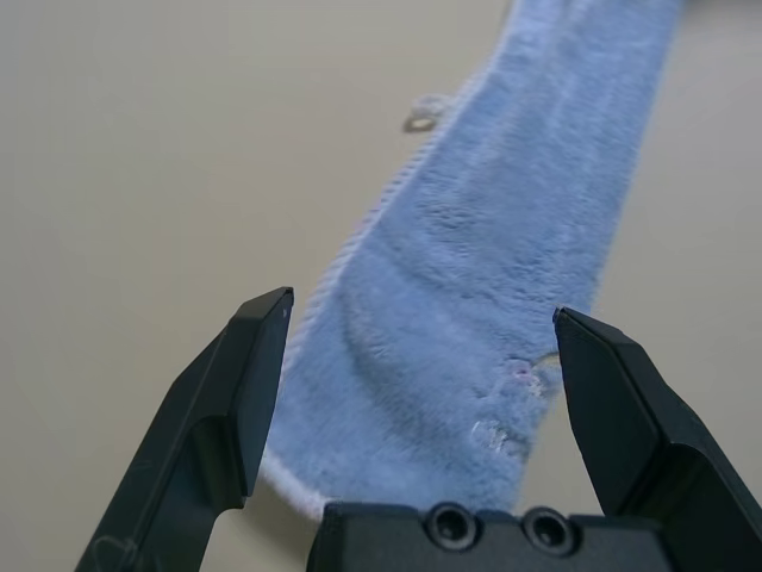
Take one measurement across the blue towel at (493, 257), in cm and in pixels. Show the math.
True size ≈ 11.3 cm
Opposite edges: (372, 211), (593, 295)
Apparent size = √((593 - 372)² + (295 - 211)²) = 236 px
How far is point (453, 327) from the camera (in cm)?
20.2
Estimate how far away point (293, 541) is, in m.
0.180
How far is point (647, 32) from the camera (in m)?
0.309
